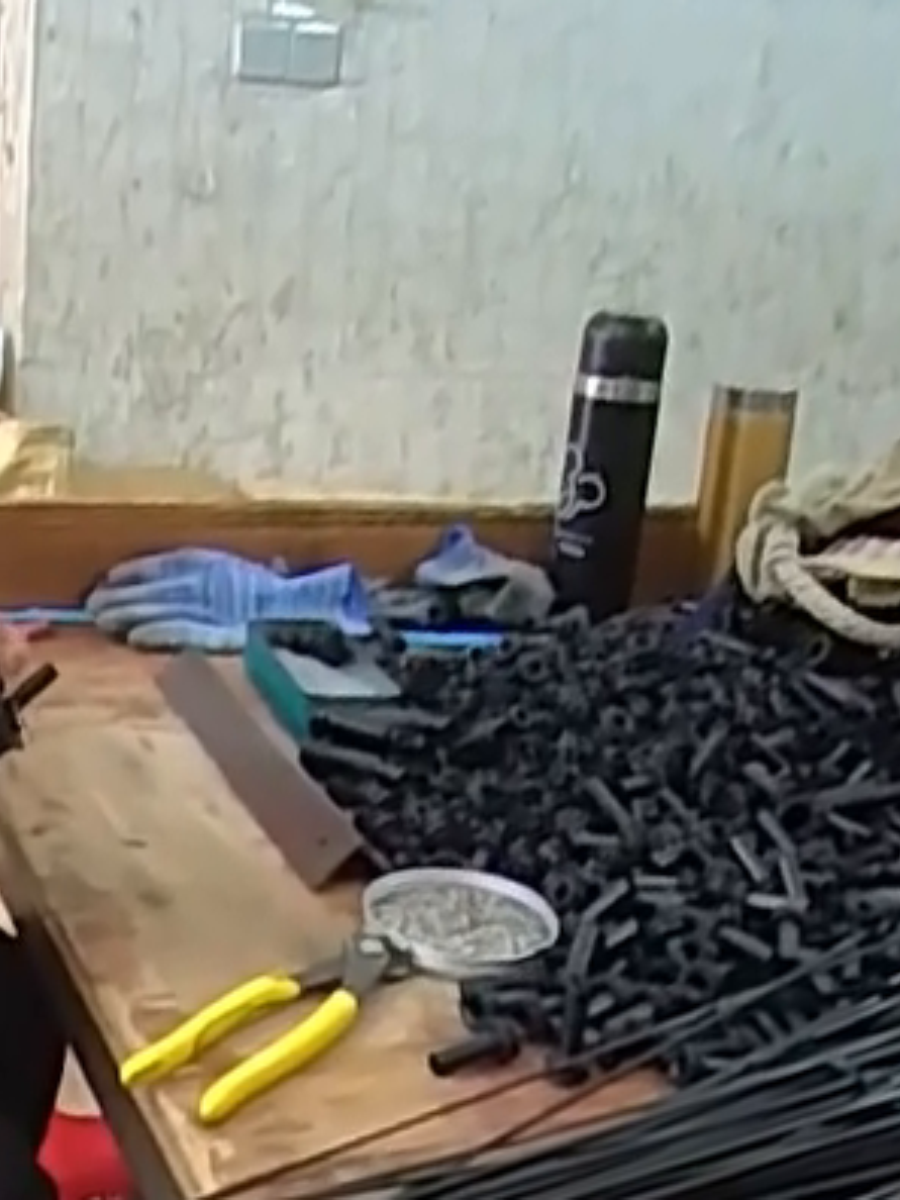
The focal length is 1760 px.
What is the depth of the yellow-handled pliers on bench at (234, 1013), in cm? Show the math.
Opposite edges: (140, 1085), (363, 936)
True size ≈ 11.2 cm
Size in the image = sqrt((363 - 140)^2 + (1085 - 936)^2) = 268 px
Depth = focal length * true size / size in the image = 1760 * 11.2 / 268 = 73.6 cm
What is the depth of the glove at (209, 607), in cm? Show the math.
Opposite edges: (84, 601), (371, 601)
True size ≈ 20.2 cm
Size in the image = 371 - 84 = 287 px
Depth = focal length * true size / size in the image = 1760 * 20.2 / 287 = 123.9 cm
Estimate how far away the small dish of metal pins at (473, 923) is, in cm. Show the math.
Opposite edges: (360, 924), (560, 924)
True size ≈ 9.4 cm
Size in the image = 560 - 360 = 200 px
Depth = focal length * true size / size in the image = 1760 * 9.4 / 200 = 82.7 cm
